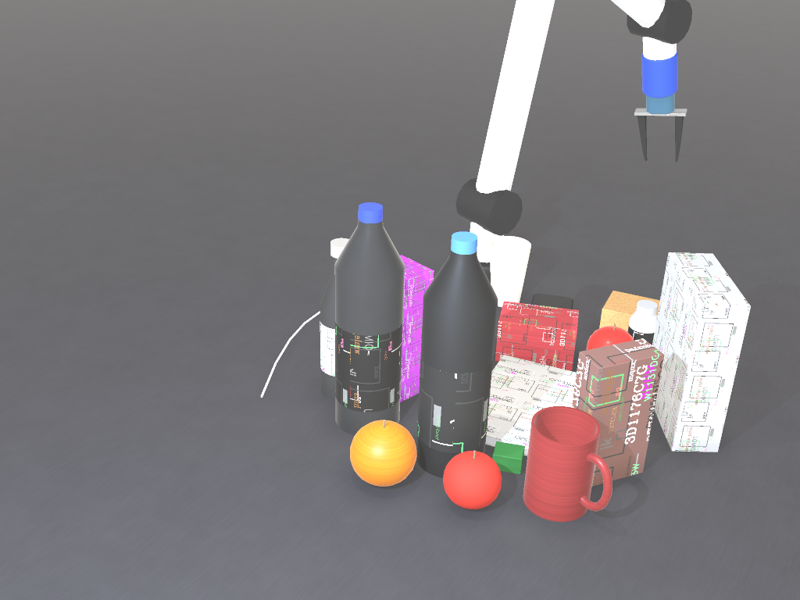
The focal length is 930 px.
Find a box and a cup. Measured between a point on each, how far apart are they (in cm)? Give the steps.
Box: at (537, 333), depth ≈ 138.6 cm
Cup: at (508, 266), depth ≈ 153.8 cm
Offset in the image plane ≈ 10.9 cm
Depth offset = 153.8 - 138.6 = 15.2 cm
Total distance = √(offset in the image plane² + depth offset²) = √(10.9² + 15.2²) = 18.7 cm
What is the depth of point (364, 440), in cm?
111.7
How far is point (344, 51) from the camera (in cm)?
330.9
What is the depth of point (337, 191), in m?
2.053
